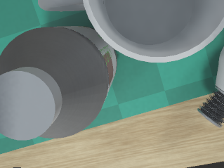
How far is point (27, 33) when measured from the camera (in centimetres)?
17.7

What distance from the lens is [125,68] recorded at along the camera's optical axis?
0.958 feet

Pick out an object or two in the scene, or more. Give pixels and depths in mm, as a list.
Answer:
- mug (153, 2): 276 mm
- bottle (38, 94): 134 mm

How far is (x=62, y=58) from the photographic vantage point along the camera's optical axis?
16.1 centimetres

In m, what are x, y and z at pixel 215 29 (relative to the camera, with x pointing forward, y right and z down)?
(0.171, 0.056, -0.029)

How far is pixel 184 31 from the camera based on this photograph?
0.26m

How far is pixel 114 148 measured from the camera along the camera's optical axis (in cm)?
30.9

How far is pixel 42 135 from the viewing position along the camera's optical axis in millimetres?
182

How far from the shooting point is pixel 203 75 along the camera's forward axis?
28.8cm

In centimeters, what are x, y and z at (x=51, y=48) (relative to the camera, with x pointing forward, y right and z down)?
(16.3, -3.1, -1.8)

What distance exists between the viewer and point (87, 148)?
311mm
